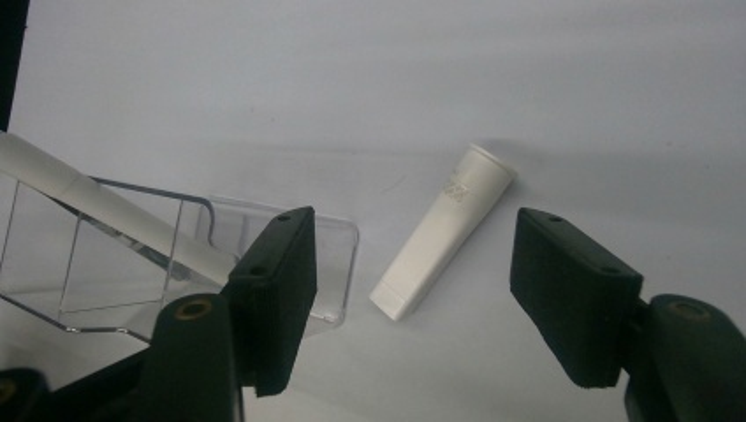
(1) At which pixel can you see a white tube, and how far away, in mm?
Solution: (444, 231), 171 mm
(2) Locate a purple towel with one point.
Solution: The camera can't see the purple towel from here.
